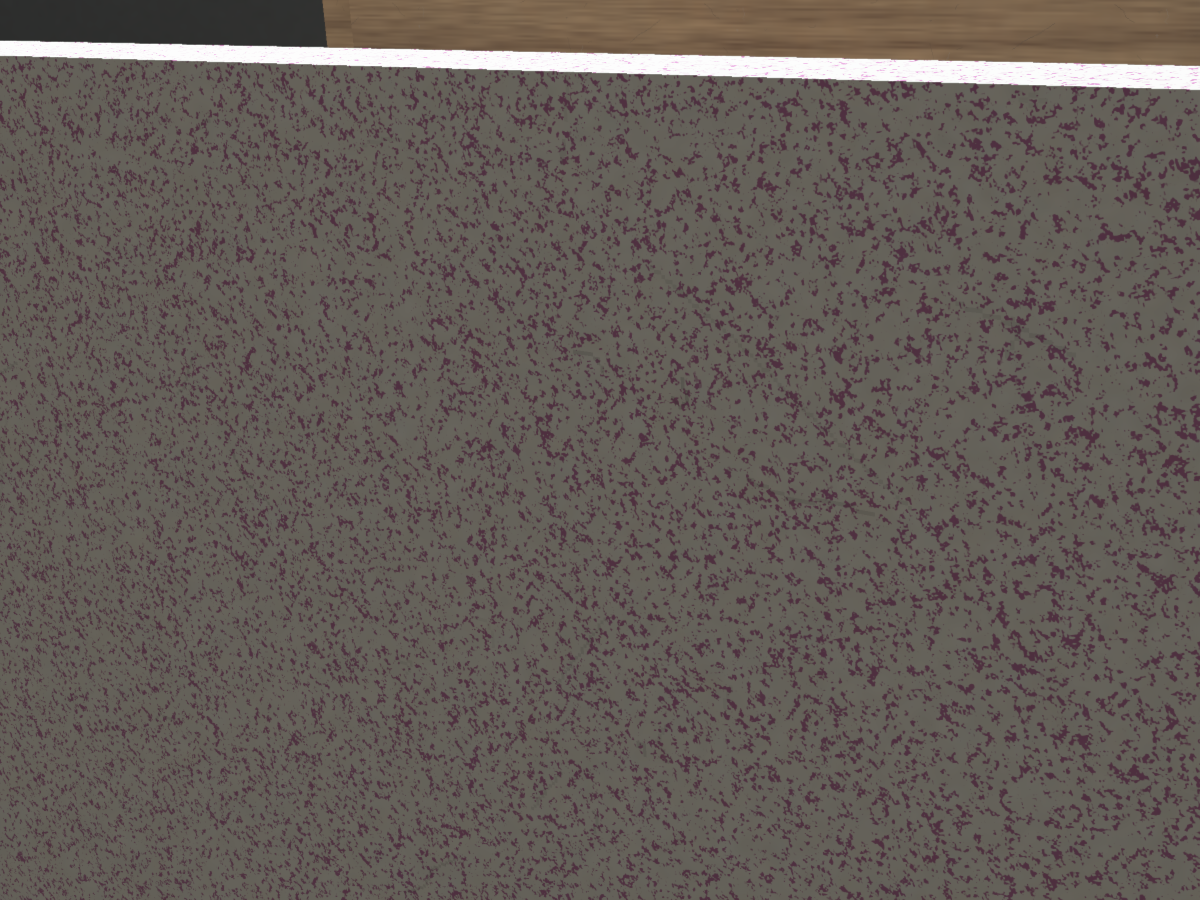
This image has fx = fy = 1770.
### How far does the camera sit from the spot at column 317, row 1, in centimeters?
approximately 406.0cm

### what depth is the spot at column 613, row 195 at
In centimeters, please.
approximately 26.7cm

### Taking 12cm as the threshold, is the spot at column 679, row 691 beyond it from the camera? Write 1 for yes and 0 for no.
1

### The spot at column 501, row 481 is how far from the camera, in centimeters?
approximately 29.9cm

